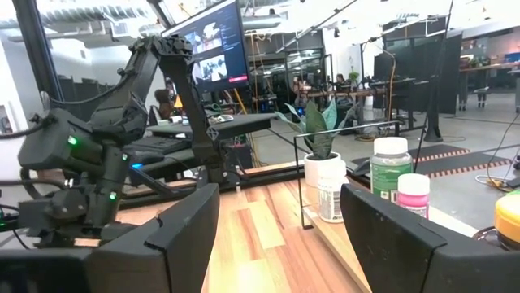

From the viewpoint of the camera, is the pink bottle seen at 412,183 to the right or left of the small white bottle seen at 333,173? Right.
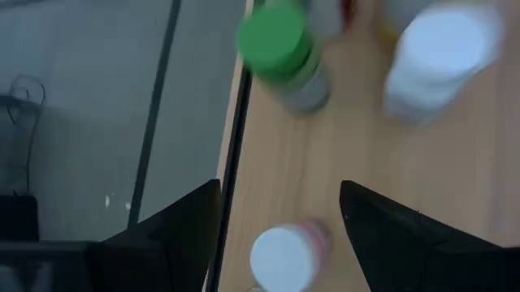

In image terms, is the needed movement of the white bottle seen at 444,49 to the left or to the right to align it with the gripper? Left.
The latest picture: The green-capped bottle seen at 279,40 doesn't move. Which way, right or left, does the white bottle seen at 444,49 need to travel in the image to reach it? Left.
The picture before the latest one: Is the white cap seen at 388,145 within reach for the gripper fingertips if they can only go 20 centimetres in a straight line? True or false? False.
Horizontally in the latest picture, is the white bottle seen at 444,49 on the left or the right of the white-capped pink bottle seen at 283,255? Right.
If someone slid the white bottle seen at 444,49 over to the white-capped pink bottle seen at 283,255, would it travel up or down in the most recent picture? Down.
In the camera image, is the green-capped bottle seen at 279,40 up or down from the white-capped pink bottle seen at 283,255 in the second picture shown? Up.
